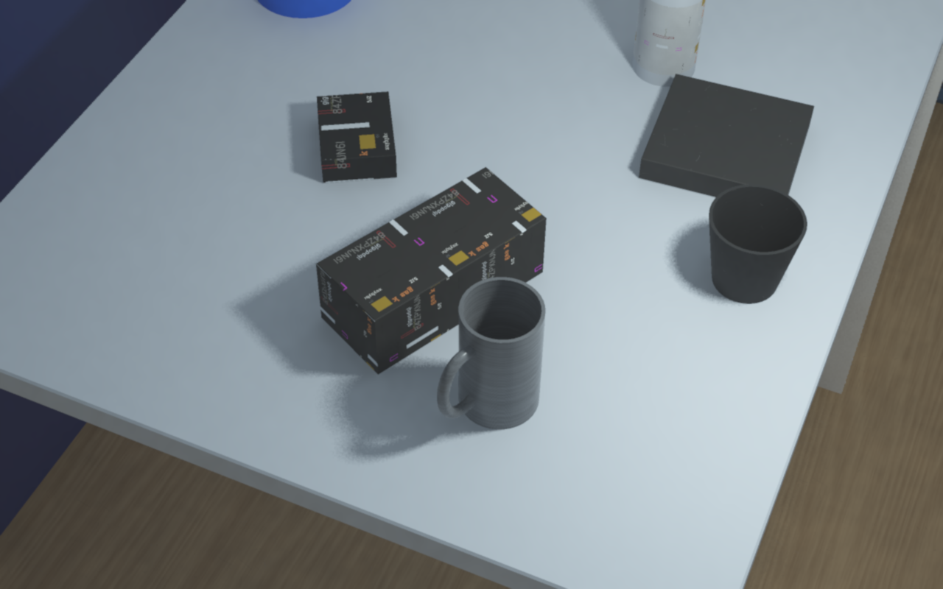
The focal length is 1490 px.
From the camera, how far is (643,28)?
1.464m

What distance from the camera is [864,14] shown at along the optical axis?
1.580m

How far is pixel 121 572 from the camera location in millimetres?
1944

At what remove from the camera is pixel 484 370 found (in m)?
1.163

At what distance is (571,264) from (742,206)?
160 mm

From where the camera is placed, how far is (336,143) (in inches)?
54.97

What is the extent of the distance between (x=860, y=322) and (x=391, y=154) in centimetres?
90.0

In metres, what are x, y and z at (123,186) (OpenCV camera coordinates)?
(-0.327, -0.101, 1.399)

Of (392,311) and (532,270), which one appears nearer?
(392,311)

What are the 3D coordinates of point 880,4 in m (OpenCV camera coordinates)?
(0.437, -0.310, 1.591)

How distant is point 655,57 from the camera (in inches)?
58.11

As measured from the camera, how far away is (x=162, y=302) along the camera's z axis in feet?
4.278

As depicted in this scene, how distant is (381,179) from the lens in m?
1.408

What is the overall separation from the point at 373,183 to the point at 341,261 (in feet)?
0.590

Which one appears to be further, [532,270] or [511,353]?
[532,270]

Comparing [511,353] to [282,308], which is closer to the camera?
[511,353]

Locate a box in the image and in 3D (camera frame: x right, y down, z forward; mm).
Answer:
(724, 138), at (240, -148, 1411)

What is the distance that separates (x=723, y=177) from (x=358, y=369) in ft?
1.279
